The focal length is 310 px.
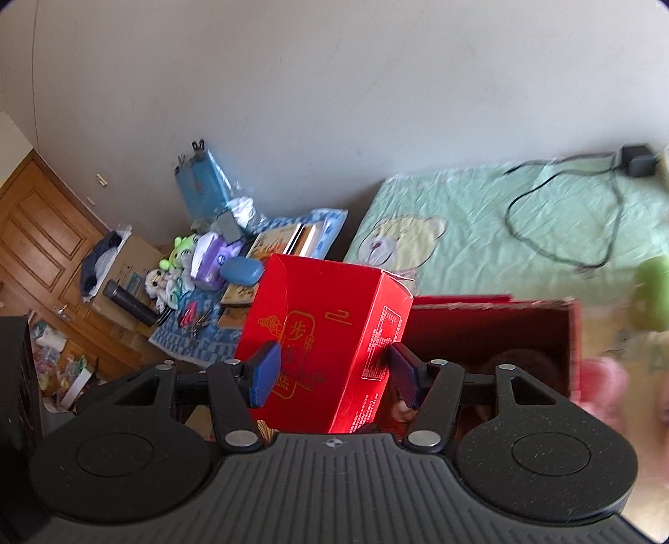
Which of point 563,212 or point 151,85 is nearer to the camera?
point 563,212

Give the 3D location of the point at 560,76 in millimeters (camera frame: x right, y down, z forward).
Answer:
(331, -285, 300)

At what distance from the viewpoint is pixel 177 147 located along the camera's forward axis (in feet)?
2.55

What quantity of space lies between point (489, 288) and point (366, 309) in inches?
11.26

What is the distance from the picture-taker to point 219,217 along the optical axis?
71.1 cm

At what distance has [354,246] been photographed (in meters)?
0.54

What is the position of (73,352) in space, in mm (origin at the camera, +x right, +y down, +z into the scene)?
(-1869, 585, 1572)

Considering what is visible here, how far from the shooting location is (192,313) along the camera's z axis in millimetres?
717

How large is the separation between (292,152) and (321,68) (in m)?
0.22

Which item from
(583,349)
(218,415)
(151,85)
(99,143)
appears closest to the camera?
(218,415)

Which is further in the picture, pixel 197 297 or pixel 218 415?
pixel 197 297

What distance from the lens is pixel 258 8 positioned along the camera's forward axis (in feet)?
1.27

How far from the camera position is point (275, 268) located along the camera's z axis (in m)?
0.16

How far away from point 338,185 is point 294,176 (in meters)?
0.11

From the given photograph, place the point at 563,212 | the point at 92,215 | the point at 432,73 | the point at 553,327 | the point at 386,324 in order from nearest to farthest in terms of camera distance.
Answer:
the point at 386,324
the point at 553,327
the point at 563,212
the point at 432,73
the point at 92,215

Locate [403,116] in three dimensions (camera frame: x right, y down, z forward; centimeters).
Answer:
(11.8, -26.8, 48.8)

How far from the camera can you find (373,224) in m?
0.55

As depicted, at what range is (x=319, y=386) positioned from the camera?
0.13 meters

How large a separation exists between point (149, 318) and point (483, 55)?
3.466 ft

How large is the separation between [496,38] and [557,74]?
0.10 m

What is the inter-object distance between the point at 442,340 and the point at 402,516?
0.26m

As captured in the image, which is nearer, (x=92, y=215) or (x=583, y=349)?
(x=583, y=349)

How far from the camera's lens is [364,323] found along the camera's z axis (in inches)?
4.98
